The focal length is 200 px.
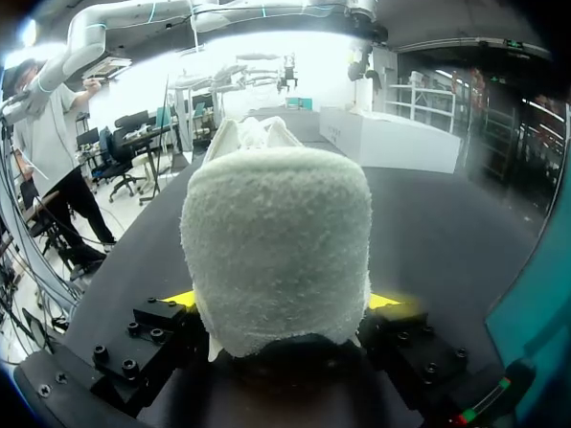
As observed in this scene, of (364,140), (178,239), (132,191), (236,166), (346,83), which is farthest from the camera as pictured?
(346,83)

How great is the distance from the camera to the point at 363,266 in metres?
0.067

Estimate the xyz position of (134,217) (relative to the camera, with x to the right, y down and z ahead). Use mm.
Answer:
(-1554, 29, 1666)

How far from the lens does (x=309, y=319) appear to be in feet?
0.201

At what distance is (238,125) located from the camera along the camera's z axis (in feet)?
0.375

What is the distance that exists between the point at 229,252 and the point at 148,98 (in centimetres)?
481.2

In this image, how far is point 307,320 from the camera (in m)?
0.061

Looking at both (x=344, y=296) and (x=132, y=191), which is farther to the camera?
(x=132, y=191)

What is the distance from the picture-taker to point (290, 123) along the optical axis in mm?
997

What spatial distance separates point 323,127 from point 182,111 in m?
1.682

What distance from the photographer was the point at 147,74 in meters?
2.657

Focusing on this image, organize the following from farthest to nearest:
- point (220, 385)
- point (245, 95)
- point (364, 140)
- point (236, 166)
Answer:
point (245, 95) → point (364, 140) → point (220, 385) → point (236, 166)

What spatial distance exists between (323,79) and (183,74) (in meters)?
3.386

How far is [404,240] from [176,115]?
215.9cm

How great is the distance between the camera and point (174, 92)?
57.81 inches

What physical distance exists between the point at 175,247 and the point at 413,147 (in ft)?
1.493

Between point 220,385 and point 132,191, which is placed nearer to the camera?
point 220,385

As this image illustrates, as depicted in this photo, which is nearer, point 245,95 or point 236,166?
point 236,166

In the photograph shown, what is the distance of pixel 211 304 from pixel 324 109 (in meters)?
0.666

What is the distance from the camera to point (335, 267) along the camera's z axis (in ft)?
0.196

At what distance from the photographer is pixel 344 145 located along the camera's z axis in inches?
17.59

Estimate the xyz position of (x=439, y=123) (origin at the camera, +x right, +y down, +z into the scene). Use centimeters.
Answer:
(296.0, -175.7, 276.9)

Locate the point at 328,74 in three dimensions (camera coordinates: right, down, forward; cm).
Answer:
(94.2, -308.9, 361.9)
